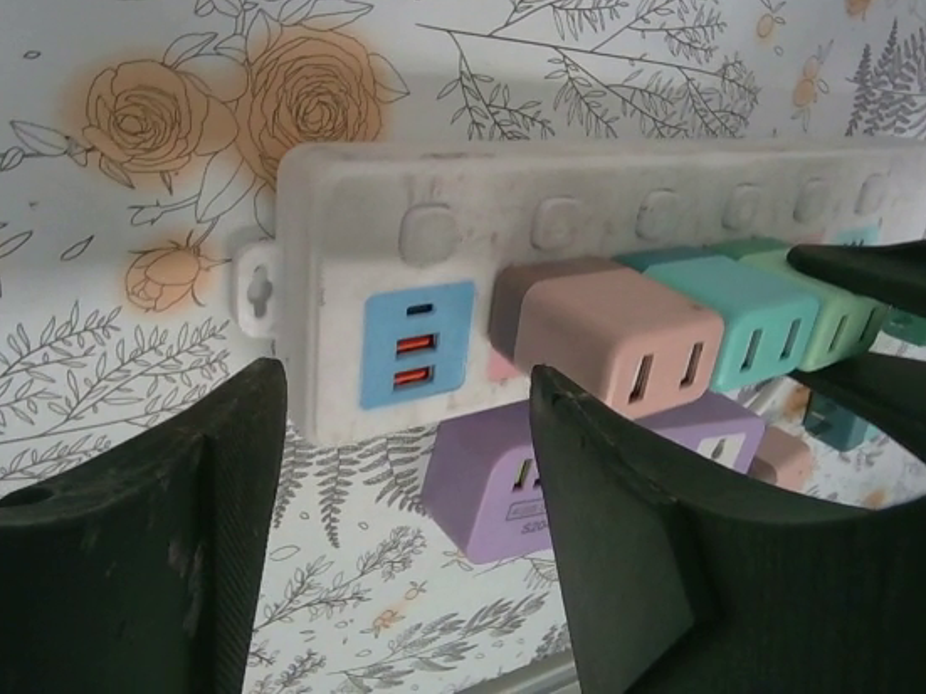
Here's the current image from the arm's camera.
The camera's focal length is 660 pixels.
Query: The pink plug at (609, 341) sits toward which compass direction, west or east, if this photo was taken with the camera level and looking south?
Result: West
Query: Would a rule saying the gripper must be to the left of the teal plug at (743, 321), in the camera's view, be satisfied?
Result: Yes
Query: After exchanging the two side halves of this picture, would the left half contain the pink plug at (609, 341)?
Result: Yes
